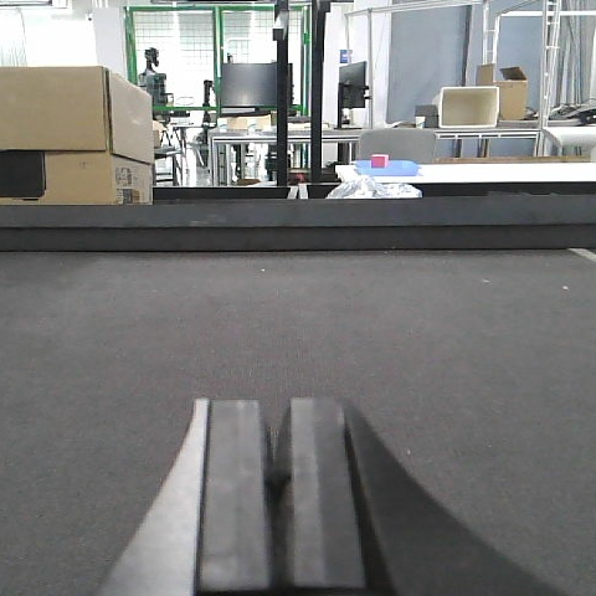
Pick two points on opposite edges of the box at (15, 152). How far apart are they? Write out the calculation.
Physical span ≈ 20.9 cm
Opposite edges: (15, 67), (15, 203)
Apparent span = 203 − 67 = 136 px
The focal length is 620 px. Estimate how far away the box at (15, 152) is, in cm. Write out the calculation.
Distance = focal length × physical span ÷ apparent span = 620 × 20.9 ÷ 136 = 95.3 cm
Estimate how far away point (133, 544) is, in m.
0.083
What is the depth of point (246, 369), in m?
0.567
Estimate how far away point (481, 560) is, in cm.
7.4
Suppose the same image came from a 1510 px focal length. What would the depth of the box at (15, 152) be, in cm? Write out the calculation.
Distance = focal length × physical span ÷ apparent span = 1510 × 20.9 ÷ 136 = 232.1 cm
